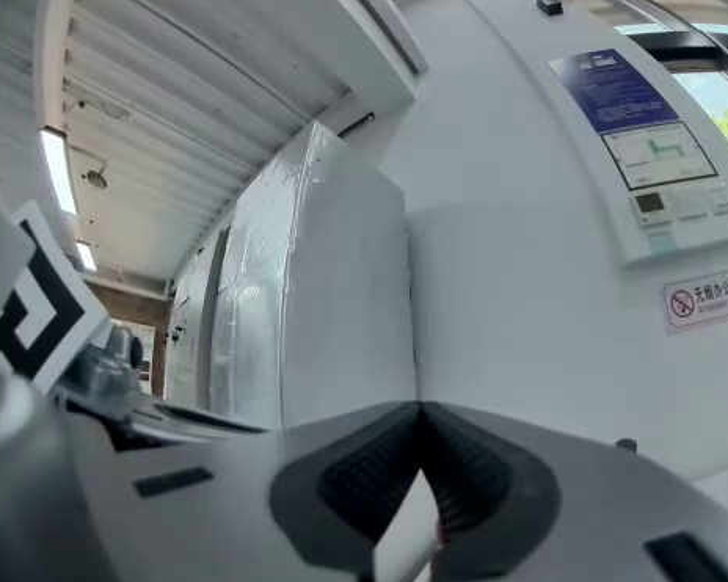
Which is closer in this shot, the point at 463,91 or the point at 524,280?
the point at 524,280

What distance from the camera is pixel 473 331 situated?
1.845ft

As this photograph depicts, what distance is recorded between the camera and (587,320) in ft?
1.250

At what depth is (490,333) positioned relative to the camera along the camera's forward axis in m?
0.532

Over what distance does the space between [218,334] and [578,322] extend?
87.0cm

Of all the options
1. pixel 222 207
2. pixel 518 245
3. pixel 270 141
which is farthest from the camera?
pixel 222 207

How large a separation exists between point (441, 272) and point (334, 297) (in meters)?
0.369

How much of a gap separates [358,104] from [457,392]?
147.6 cm

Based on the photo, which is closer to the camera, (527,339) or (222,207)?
(527,339)

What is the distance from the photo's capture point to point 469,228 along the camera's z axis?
634 millimetres

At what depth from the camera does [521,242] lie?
52.3 centimetres

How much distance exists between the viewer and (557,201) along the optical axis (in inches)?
18.50

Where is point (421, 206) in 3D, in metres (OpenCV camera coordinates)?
(0.192, -0.297, 0.777)

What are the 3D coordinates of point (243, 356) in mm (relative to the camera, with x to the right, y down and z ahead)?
(-230, 123, 437)

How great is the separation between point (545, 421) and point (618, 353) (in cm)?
22.8

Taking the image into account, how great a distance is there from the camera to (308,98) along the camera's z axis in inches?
49.89

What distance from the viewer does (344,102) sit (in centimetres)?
122.1

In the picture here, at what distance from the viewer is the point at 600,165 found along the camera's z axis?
1.227 feet

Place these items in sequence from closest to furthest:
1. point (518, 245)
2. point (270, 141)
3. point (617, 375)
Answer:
point (617, 375) → point (518, 245) → point (270, 141)

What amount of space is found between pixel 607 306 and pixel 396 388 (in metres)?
0.522

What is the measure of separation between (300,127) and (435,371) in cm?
175.0

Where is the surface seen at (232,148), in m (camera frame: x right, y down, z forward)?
(-1.073, -1.092, 1.652)

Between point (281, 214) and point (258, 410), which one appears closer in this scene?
point (258, 410)
